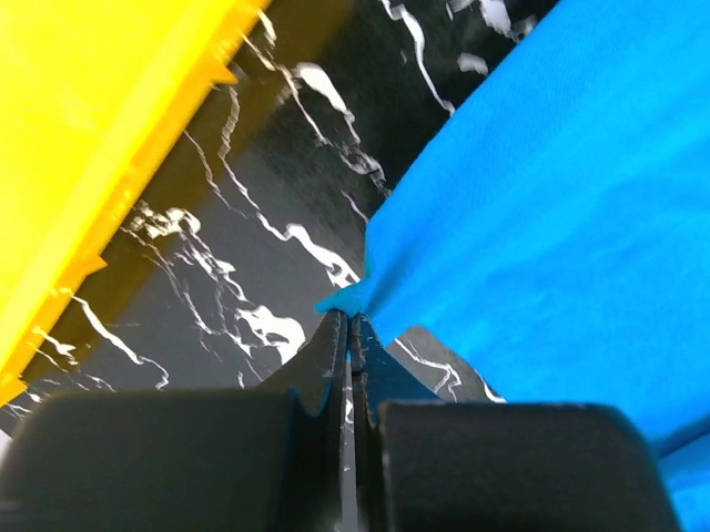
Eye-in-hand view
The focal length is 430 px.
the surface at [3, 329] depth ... 19.5 centimetres
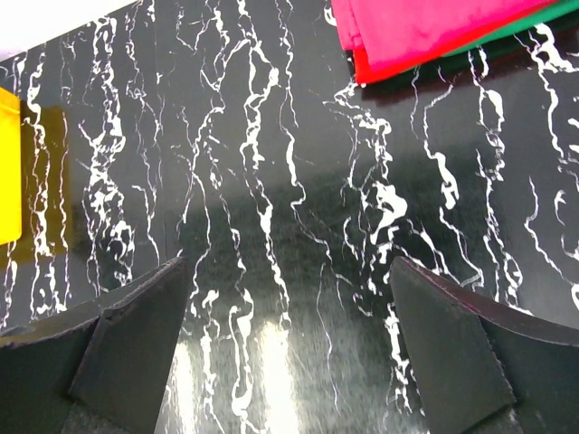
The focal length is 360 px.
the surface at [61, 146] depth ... 48.1 centimetres
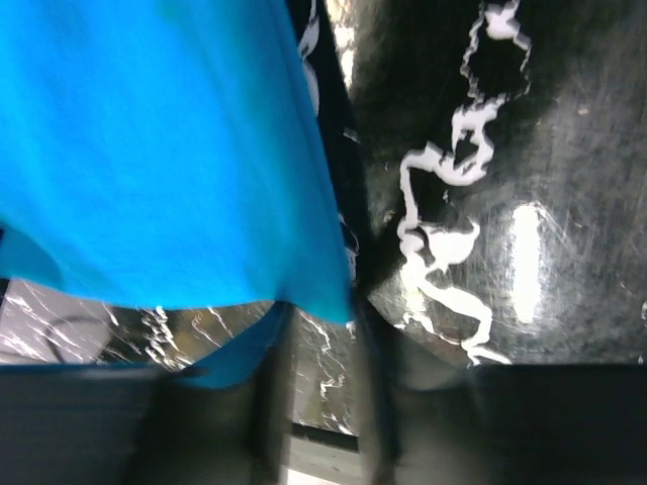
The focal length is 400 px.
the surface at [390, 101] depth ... 8.8 centimetres
